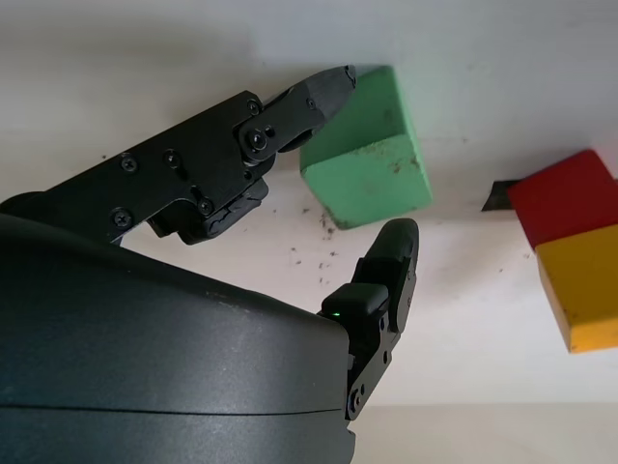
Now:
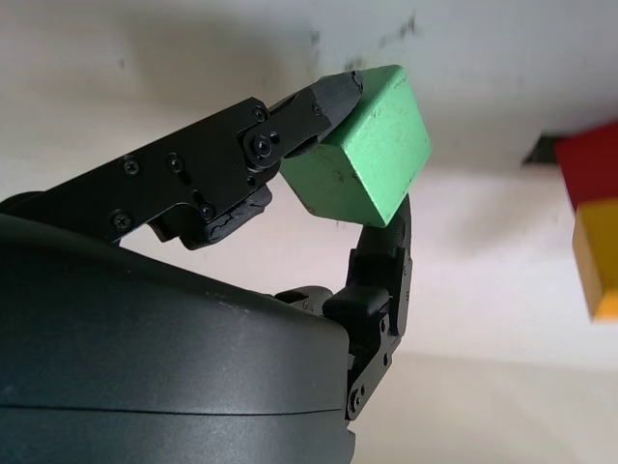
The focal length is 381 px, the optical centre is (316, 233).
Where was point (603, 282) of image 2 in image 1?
[568, 317]
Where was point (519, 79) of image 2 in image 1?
[465, 137]
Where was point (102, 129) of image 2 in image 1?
hidden
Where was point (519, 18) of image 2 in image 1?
[454, 88]
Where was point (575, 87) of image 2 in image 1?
[514, 140]
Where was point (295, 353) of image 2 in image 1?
on the gripper
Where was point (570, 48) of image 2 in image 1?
[503, 109]
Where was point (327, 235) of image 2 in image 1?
[309, 292]
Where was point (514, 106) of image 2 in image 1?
[464, 160]
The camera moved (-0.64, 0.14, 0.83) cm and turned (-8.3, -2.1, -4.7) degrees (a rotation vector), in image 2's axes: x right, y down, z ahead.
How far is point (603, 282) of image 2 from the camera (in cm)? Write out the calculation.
In image 1: (568, 317)
Lens distortion: small
With the camera's turn undone = (568, 317) rotated by (8.3, 2.1, 4.7) degrees = (576, 283)
Disparity in x = 576 − 603 = -27 px
Pixels from centre = 576 − 316 = 260 px
Depth = (focal length × move right − pixels from centre × move ahead) / disparity = (381 × (-0.64) − 260 × 0.83) / (-27) = (-243.84 − 215.8) / (-27) = -459.64 / (-27) = 17.0 cm
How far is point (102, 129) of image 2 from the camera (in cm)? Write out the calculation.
In image 1: hidden, so can't triangulate
Depth ≈ 23.0 cm
